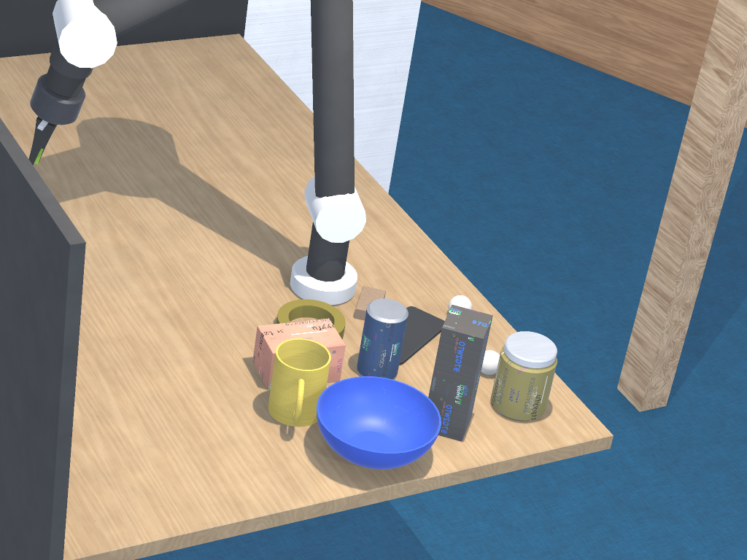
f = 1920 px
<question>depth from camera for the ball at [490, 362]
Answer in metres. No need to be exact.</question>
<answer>3.1</answer>
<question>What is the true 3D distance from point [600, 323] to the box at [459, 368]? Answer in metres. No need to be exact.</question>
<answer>2.0</answer>
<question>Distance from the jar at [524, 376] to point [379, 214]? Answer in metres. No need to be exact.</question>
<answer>0.6</answer>
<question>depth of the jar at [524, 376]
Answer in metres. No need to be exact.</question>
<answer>3.0</answer>
